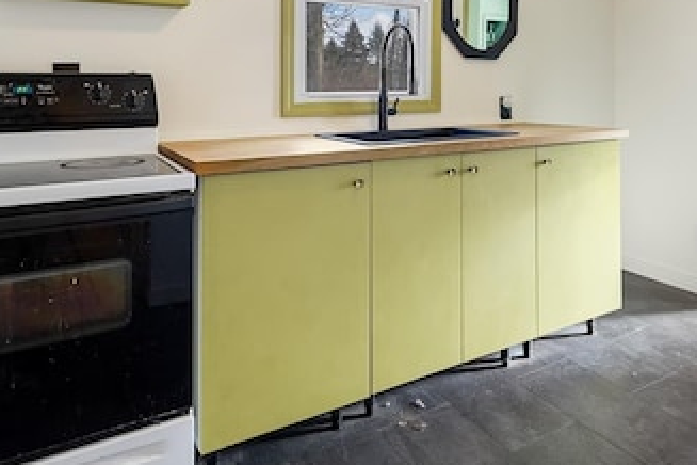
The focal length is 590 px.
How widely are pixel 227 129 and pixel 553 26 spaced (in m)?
1.91

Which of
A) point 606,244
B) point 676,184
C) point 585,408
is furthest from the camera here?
point 676,184

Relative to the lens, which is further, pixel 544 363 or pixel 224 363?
pixel 544 363

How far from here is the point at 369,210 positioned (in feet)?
6.16

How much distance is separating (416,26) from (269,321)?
5.18 ft

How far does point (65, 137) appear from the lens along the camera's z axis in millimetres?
1781

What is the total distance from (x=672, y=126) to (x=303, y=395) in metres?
2.51

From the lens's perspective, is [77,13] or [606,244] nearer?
[77,13]

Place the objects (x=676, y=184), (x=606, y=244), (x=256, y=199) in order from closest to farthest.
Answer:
(x=256, y=199), (x=606, y=244), (x=676, y=184)

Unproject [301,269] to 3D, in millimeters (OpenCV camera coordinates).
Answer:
(-133, 98, 1789)

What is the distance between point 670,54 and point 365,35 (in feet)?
5.78

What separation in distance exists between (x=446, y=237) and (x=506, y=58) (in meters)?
1.32

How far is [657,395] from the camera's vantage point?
2.16 metres

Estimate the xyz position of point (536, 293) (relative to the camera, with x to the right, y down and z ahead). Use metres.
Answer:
(0.76, 0.23, 2.35)

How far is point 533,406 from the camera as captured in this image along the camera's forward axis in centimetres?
214

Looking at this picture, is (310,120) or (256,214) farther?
(310,120)

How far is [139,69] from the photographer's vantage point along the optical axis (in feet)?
6.63

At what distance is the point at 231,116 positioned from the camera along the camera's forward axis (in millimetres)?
2226

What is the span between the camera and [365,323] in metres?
1.95

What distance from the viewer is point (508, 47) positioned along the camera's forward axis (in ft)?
9.46

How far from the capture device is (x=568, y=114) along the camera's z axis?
10.4 feet

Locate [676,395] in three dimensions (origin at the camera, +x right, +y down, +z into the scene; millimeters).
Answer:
(1198, 578, 2149)

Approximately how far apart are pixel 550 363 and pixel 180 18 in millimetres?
1965
